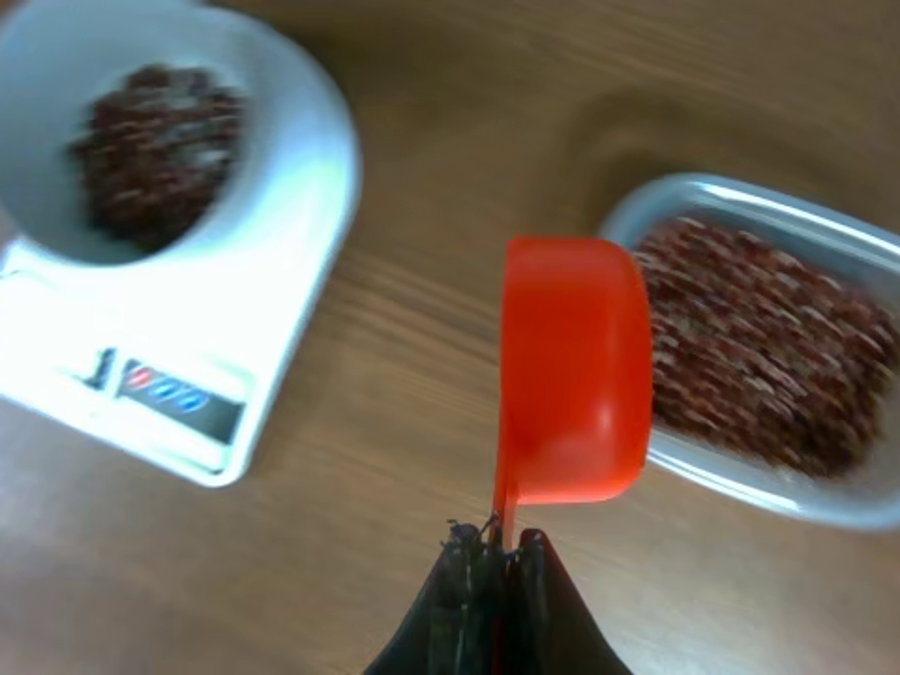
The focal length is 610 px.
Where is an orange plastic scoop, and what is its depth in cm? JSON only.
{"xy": [574, 302], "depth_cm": 11.8}
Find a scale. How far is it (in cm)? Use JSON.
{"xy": [135, 344], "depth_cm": 30.7}
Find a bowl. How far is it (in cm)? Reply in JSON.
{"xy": [899, 486], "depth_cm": 24.5}
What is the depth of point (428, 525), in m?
0.317
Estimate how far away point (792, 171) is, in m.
0.319
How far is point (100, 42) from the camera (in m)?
0.270
